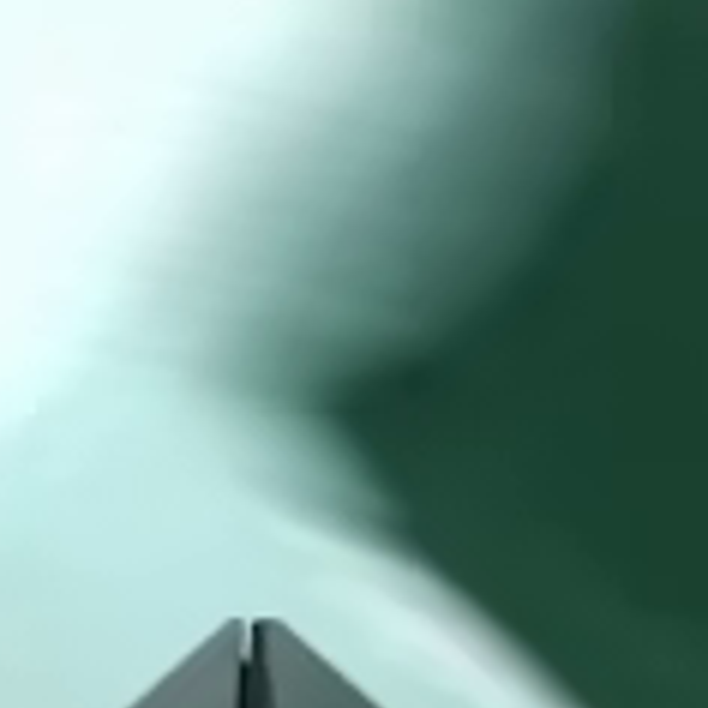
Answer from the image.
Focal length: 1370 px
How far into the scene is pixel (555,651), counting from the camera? About 42.2 centimetres.
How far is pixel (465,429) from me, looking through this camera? The camera is 41.8 centimetres from pixel (465,429).
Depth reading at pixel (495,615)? About 42.5 centimetres.
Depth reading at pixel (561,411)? Depth: 41.0 centimetres.
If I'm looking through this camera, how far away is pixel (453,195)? It's roughly 40.8 centimetres from the lens.
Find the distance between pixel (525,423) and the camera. 41.3 centimetres, roughly.
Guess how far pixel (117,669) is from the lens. It's roughly 46.8 centimetres from the lens.
